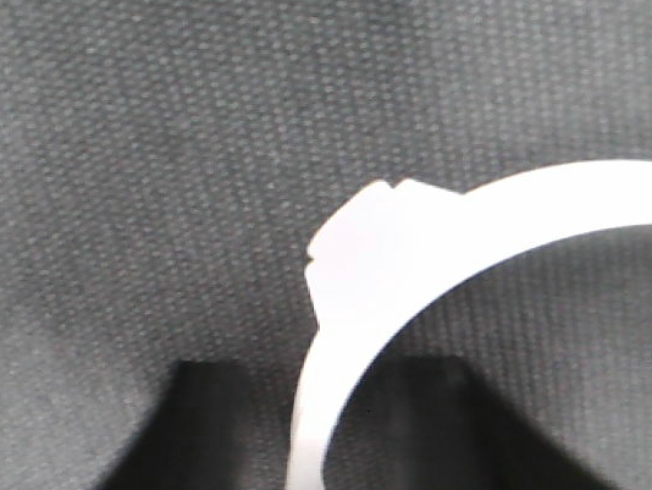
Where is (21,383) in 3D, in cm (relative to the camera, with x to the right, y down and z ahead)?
(-6.1, 2.8, 12.3)

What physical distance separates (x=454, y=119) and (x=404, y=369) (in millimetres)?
45

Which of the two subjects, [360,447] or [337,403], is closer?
[337,403]

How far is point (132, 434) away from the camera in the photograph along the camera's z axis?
12.2 cm

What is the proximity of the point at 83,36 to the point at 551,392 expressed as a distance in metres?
0.11

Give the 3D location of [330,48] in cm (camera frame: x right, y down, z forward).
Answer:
(0.1, -3.3, 10.2)

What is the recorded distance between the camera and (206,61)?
0.10 m

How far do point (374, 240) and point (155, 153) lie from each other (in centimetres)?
4.2

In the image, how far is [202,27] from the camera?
0.334 ft

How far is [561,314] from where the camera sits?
114 millimetres

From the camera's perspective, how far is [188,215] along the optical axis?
11.2 cm

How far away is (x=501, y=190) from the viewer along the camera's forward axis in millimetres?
98

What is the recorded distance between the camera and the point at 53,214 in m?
0.11

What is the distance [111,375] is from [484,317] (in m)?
0.07

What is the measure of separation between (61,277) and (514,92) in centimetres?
9.0

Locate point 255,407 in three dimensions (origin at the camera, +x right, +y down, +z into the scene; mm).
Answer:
(-14, 33, 123)

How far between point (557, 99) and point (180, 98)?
0.210ft

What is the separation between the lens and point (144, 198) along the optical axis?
11.2cm

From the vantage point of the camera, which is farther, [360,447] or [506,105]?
[360,447]

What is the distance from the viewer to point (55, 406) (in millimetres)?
125
